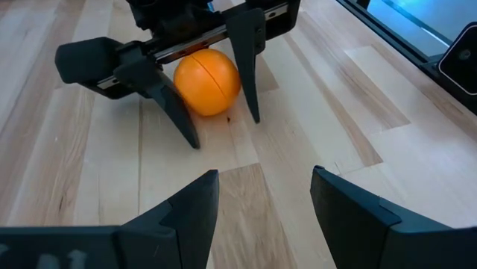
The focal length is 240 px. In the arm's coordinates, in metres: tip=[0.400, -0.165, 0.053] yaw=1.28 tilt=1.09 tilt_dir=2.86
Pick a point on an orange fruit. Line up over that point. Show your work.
Orange fruit: at (207, 81)
Where the gripper would land: (260, 232)
Error right in the picture: about -0.035 m
Error up in the picture: about 0.092 m
Picture right, in the arm's axes = (cos(yaw), sin(yaw)) = (cos(1.28), sin(1.28)) = (0.287, 0.958)
Picture up, in the arm's axes = (-sin(yaw), cos(yaw)) = (-0.958, 0.287)
Move = error right * picture right + error up * picture up = -0.035 * (0.287, 0.958) + 0.092 * (-0.958, 0.287) = (-0.098, -0.007) m
Target = tip + move = (0.400, -0.165) + (-0.098, -0.007) = (0.302, -0.172) m
Length of the move = sqrt((-0.098)^2 + (-0.007)^2) = 0.098 m
Lined up to begin with (within 0.02 m)? 0.098 >= 0.02, so no
